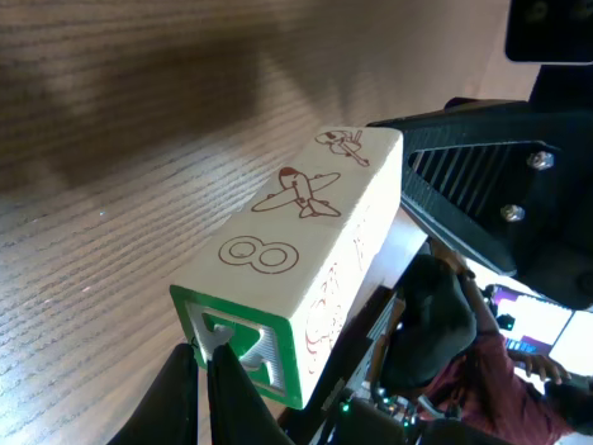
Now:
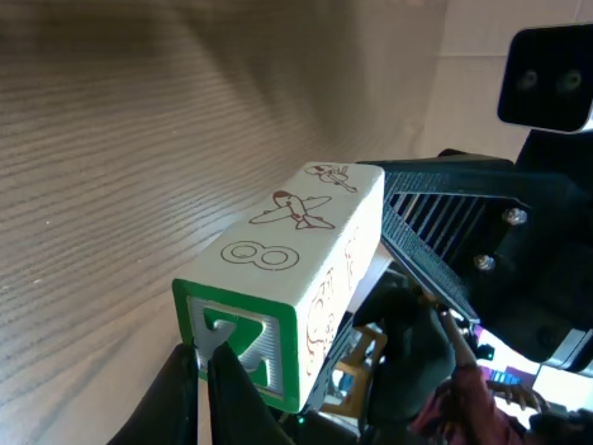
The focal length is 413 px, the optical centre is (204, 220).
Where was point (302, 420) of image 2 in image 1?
[346, 407]
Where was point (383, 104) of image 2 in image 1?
[452, 58]
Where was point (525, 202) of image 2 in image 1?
moved
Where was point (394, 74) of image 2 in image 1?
[468, 22]
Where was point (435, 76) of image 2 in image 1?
[501, 26]
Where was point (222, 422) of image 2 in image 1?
on the gripper
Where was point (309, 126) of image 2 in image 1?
[385, 83]
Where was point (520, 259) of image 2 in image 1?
moved
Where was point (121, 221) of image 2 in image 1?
[185, 206]
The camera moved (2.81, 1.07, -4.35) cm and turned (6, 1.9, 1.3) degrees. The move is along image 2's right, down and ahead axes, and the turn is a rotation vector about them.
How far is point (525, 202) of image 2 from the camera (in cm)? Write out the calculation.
Same point in image 1: it moved, so can't triangulate
Depth ≈ 15.2 cm
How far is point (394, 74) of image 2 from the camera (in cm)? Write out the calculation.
Same point in image 1: (468, 22)
Lens distortion: small
Without the rotation = (468, 22) rotated by (-6, -1.9, -1.3) degrees = (435, 71)
Shift in x = 435 − 394 = 41 px
Pixels from centre = 435 − 204 = 231 px
Depth = (focal length × move right − pixels from centre × move ahead) ÷ shift = (413 × 2.81 − 231 × (-4.35)) ÷ 41 = (1160.53 − (-1004.85)) ÷ 41 = 2165.38 ÷ 41 = 52.8 cm
